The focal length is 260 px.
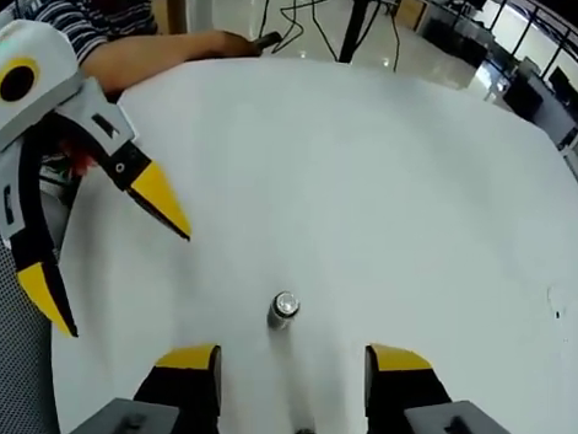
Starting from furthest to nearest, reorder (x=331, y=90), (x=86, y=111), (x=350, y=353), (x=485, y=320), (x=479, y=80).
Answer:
1. (x=479, y=80)
2. (x=331, y=90)
3. (x=485, y=320)
4. (x=350, y=353)
5. (x=86, y=111)

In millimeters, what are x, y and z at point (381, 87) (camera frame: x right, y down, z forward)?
(152, -216, 376)

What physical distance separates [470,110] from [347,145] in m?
0.38

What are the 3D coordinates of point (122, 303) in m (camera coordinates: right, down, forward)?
(-0.130, 0.065, 0.165)

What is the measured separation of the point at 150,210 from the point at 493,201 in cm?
39.6

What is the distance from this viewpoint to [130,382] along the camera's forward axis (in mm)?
134

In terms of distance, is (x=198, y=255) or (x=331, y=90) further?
(x=331, y=90)

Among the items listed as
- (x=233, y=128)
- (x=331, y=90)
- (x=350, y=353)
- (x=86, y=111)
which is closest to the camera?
(x=86, y=111)

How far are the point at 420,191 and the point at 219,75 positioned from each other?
1.043 feet

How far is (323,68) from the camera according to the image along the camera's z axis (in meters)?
0.38

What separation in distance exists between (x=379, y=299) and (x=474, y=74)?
15.509 ft

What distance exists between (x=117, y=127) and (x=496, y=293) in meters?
0.37

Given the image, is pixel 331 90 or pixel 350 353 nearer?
pixel 350 353

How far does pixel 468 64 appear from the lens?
3099 mm

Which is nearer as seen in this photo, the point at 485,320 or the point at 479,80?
the point at 485,320

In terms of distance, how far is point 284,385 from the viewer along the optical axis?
15.1 centimetres

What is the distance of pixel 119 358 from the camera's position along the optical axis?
14.2cm

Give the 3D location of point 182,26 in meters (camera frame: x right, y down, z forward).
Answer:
(-0.941, -1.748, 1.741)

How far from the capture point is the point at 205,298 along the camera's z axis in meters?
0.18

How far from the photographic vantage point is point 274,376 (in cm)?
15.4

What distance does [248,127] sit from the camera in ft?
0.92

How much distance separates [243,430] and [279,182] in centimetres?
20.9

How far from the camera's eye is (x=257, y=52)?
474 mm
